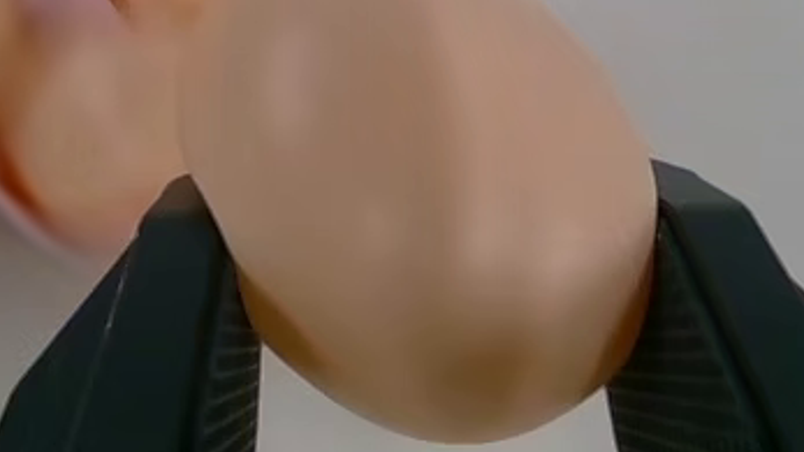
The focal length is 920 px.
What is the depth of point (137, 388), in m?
0.062
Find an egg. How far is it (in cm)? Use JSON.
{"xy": [418, 163], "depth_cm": 7.1}
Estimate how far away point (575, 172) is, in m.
0.074
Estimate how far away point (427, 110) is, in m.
0.074
